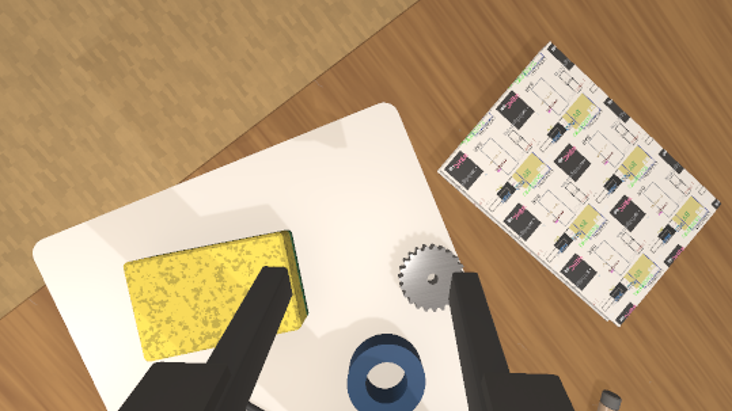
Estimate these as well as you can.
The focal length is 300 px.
<question>From the camera, how far is the book seen at [580, 185]?
a. 14.5 centimetres
b. 22.6 centimetres</question>
<answer>b</answer>
<question>From the camera, how far is the point at [399, 148]?
a. 24.4 centimetres
b. 48.9 centimetres
c. 12.1 centimetres</question>
<answer>a</answer>
<question>From the camera, how far is the gear seen at [418, 273]?
a. 7.5 centimetres
b. 23.1 centimetres
c. 13.2 centimetres</question>
<answer>b</answer>
<question>From the camera, how far is the sponge seen at [205, 292]?
a. 7.0 centimetres
b. 3.9 centimetres
c. 12.4 centimetres
d. 22.1 centimetres</question>
<answer>d</answer>
<question>From the camera, how far is the point at [87, 183]?
a. 117.7 centimetres
b. 284.3 centimetres
c. 182.9 centimetres
d. 75.7 centimetres</question>
<answer>a</answer>
